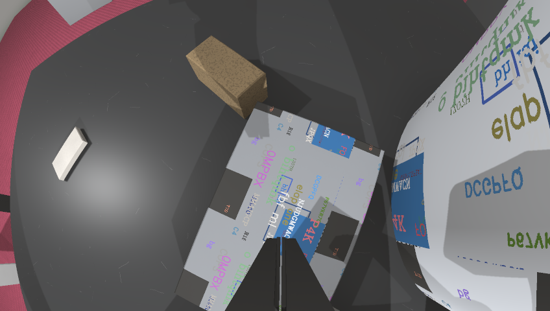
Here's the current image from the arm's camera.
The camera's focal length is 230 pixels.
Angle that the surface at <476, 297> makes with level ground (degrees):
86°
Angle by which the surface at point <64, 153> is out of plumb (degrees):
90°
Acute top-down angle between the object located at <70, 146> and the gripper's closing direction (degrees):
51°
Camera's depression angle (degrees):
76°
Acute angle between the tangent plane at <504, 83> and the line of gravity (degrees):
4°
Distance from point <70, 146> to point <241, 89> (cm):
18 cm
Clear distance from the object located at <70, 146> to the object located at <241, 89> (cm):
13 cm
